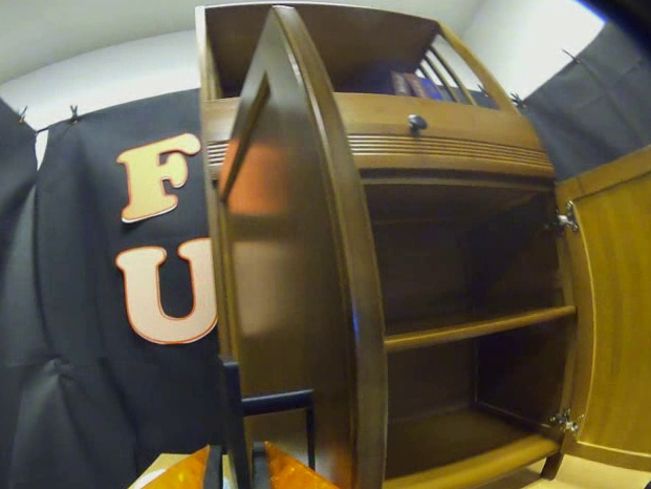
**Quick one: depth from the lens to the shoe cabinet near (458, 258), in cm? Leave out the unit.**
82.3

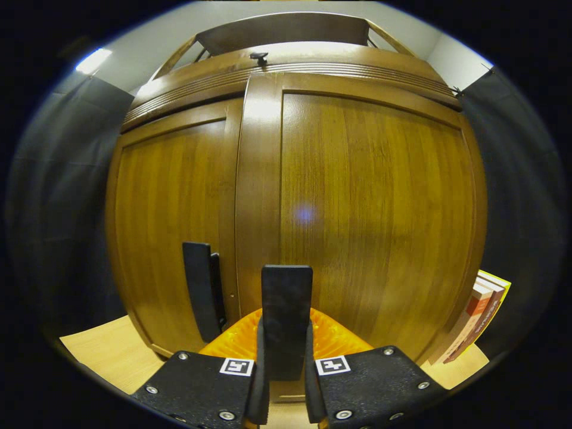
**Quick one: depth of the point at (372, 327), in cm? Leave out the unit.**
16.9

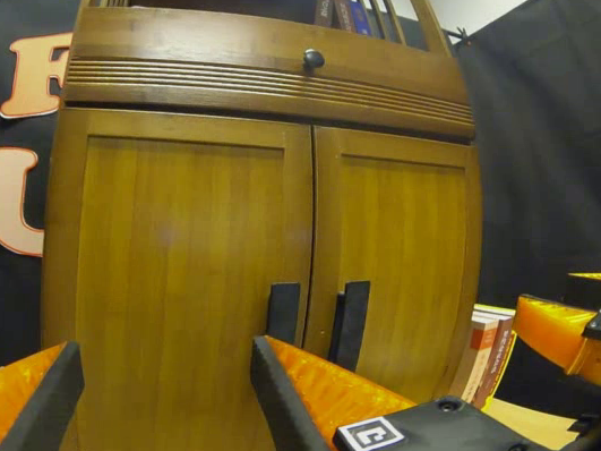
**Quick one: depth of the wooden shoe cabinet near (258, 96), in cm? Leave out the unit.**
39.5

